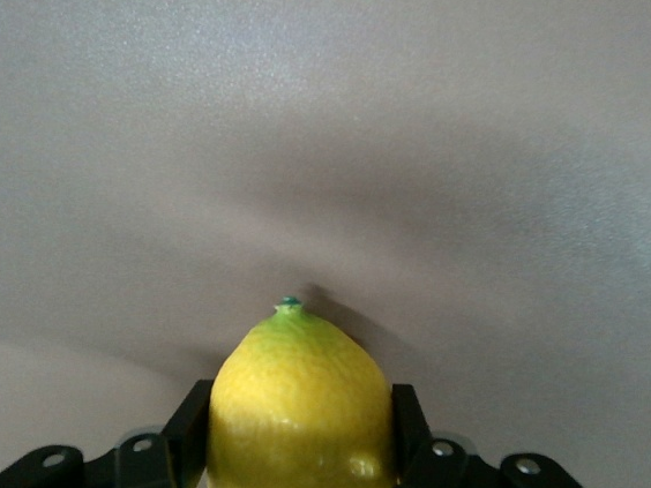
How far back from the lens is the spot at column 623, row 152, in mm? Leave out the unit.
149
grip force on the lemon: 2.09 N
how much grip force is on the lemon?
the grip force on the lemon is 2.09 N.
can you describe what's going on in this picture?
a yellow lemon with a greenish tip is held between two black gripper fingers at the bottom of the view. behind it is a plain greyish surface with soft shadows and a few brighter patches.
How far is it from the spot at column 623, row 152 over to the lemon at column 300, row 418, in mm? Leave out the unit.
137
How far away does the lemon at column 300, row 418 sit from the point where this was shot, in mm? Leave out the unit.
124
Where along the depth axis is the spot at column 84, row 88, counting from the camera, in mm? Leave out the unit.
151
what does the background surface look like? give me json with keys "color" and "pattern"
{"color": "grey", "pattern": "plain"}
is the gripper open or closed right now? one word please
closed
